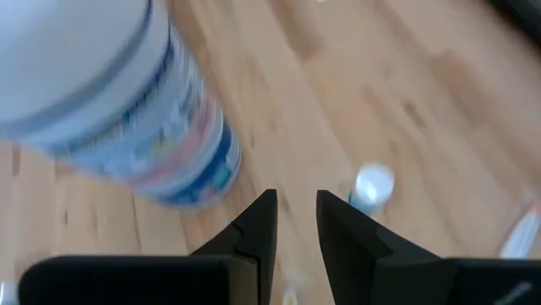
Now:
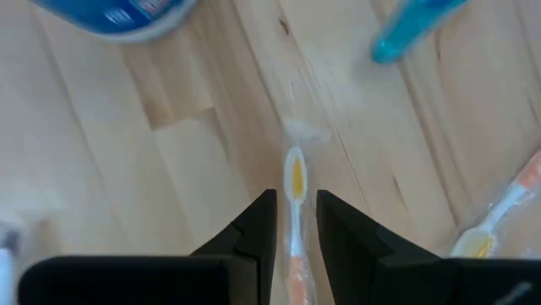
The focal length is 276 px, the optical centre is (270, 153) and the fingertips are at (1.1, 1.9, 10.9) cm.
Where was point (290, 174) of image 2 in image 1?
out of view
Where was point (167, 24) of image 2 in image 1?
[211, 201]
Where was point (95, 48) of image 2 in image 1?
[165, 217]
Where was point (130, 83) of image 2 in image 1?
[181, 232]
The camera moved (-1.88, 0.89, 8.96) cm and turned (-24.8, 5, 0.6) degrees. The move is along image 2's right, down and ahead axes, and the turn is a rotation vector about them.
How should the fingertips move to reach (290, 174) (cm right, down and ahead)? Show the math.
In image 1: out of view, so can't triangulate
Depth ≈ 16.8 cm
Right of the camera = (x - centre x) · depth / focal length = (290 - 270) · 16.8 / 276 = 1.2 cm
Down from the camera = (y - centre y) · depth / focal length = (174 - 153) · 16.8 / 276 = 1.3 cm
Offset = (right, down, depth) - fingertips = (1.2, 1.3, 16.8) - (1.1, 1.9, 10.9) = (0.1, -0.6, 5.9) cm
Would closing now pinch that exact spot? no
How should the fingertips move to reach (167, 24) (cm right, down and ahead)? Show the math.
In image 1: (211, 201)
Lens distortion: small
Corrected for the turn = (211, 201) rotated by (24.8, -5, -0.6) degrees = (183, 80)
Shift in y = 80 - 24 = 56 px
Pixels from centre = 80 - 153 = -73 px
Depth = (focal length · move down - pixels from centre · move ahead) / shift = (276 · 0.89 - (-73) · 8.96) / 56 = (245.64 - (-654.08)) / 56 = 899.72 / 56 = 16.1 cm
Right of the camera = (x - centre x) · depth / focal length = (167 - 270) · 16.1 / 276 = -6.0 cm
Down from the camera = (y - centre y) · depth / focal length = (24 - 153) · 16.1 / 276 = -7.5 cm
Offset = (right, down, depth) - fingertips = (-6.0, -7.5, 16.1) - (1.1, 1.9, 10.9) = (-7.1, -9.4, 5.2) cm
Would closing now pinch that exact spot? no
